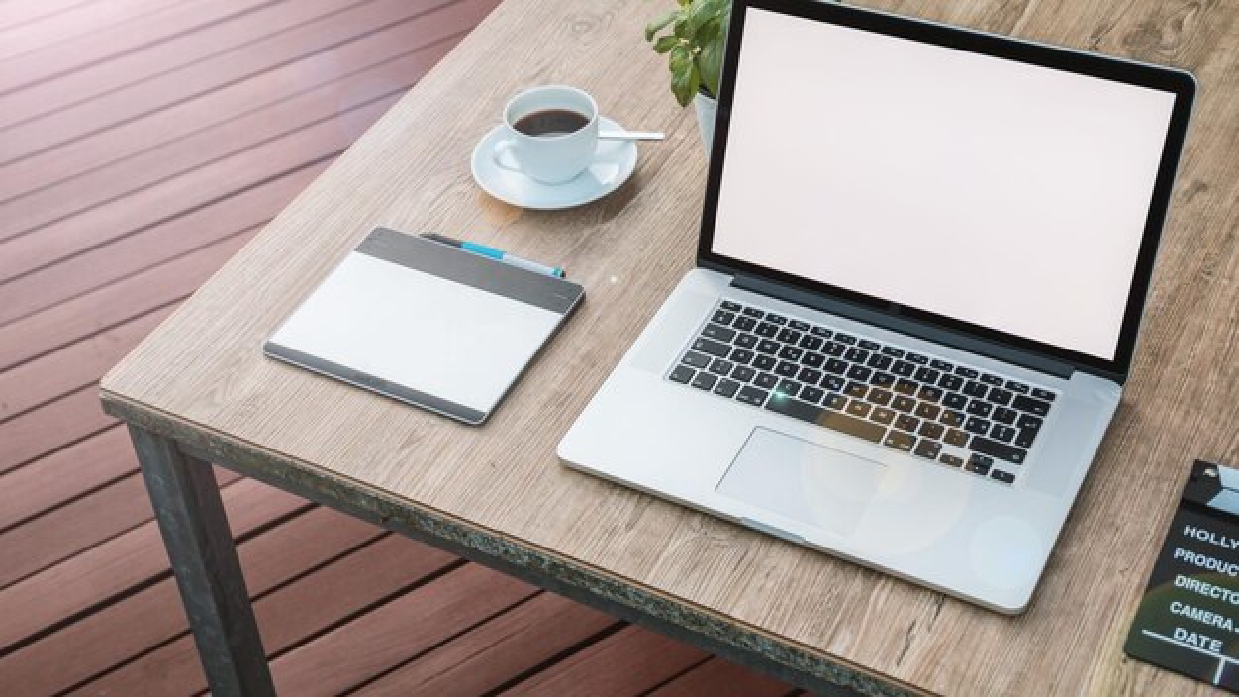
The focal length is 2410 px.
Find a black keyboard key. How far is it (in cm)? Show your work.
Position in the image: (828, 418)
Endpoints: (766, 404), (881, 434)
Size in the image = sqrt((881 - 766)**2 + (434 - 404)**2) = 119 px
Real size ~ 9.0 cm
Depth = focal length * real size / size in the image = 2410 * 9.0 / 119 = 182.3 cm
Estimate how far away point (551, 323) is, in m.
1.950
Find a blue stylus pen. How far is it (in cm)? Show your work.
Position in the image: (497, 254)
Endpoints: (422, 234), (563, 274)
Size in the image = sqrt((563 - 422)**2 + (274 - 234)**2) = 147 px
Real size ~ 12.2 cm
Depth = focal length * real size / size in the image = 2410 * 12.2 / 147 = 200.0 cm
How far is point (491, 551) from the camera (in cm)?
181.2
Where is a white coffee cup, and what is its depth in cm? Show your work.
Position in the image: (549, 133)
Endpoints: (499, 165), (596, 103)
Size in the image = sqrt((596 - 499)**2 + (165 - 103)**2) = 115 px
Real size ~ 9.9 cm
Depth = focal length * real size / size in the image = 2410 * 9.9 / 115 = 207.5 cm
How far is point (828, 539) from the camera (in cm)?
175.9
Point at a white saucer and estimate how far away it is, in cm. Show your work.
Position in the image: (557, 195)
Endpoints: (476, 181), (636, 167)
Size in the image = sqrt((636 - 476)**2 + (181 - 167)**2) = 161 px
Real size ~ 13.9 cm
Depth = focal length * real size / size in the image = 2410 * 13.9 / 161 = 208.1 cm
